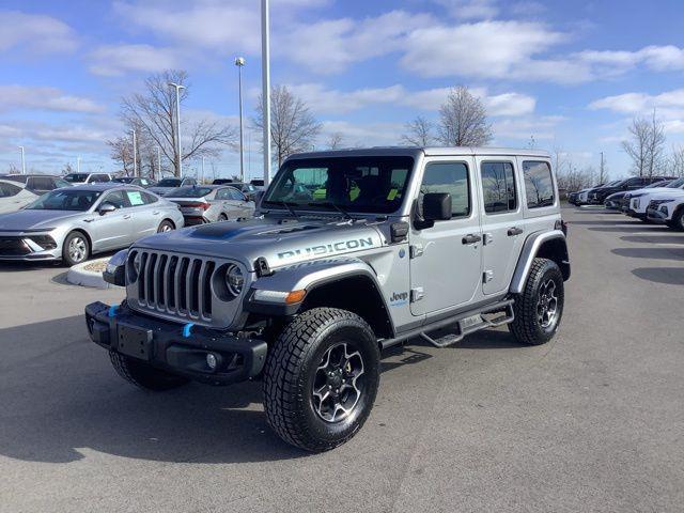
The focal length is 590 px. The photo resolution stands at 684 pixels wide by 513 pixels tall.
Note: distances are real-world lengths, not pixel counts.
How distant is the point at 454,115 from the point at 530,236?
83.1ft

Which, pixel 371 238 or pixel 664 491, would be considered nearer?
pixel 664 491

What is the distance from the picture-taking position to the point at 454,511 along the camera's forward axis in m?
3.07

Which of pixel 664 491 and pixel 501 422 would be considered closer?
pixel 664 491

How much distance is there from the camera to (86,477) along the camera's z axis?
135 inches

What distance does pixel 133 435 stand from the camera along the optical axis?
400 centimetres

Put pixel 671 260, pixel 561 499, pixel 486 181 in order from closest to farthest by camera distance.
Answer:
pixel 561 499
pixel 486 181
pixel 671 260

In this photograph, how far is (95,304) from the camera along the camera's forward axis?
4.39 meters

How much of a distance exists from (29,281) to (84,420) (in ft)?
20.4

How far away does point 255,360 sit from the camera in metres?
3.38

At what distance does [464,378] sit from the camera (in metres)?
5.09

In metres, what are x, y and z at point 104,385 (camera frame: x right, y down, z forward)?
(-1.98, 1.07, 4.92)

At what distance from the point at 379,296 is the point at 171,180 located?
29.8 metres

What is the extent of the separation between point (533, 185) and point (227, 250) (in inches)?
147

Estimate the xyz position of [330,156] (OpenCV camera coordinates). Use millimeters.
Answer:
(-97, -865, 5129)

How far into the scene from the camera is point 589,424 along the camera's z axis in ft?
13.6

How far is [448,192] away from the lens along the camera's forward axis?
4762mm

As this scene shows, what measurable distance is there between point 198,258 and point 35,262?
29.5 feet

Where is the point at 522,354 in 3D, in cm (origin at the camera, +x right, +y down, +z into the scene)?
(175, 95, 577)

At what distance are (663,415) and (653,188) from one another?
1946 cm

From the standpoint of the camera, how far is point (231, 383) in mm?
3451

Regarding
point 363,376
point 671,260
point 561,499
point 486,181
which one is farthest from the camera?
point 671,260
